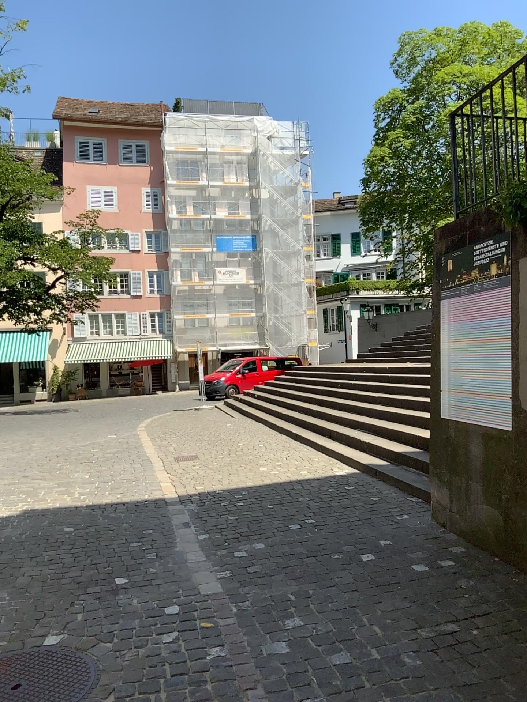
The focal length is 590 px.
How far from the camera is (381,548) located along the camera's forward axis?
4152 millimetres

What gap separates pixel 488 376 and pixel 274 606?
207 centimetres

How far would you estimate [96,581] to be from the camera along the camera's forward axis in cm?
385

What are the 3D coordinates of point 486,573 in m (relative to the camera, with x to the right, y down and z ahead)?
(1.35, 1.37, 3.58)

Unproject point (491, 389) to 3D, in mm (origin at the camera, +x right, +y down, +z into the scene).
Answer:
(1539, 275, 3977)

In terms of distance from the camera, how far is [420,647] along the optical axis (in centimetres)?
279

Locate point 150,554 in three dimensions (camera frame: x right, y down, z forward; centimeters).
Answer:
(-84, 152, 433)

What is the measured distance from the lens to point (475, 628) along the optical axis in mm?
2934

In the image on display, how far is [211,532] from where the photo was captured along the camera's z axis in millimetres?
4785

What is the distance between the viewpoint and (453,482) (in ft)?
14.6

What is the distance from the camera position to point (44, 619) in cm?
330

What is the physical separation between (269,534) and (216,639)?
166cm

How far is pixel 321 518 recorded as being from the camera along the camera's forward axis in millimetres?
4973

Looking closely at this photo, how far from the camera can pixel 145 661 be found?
2795 millimetres
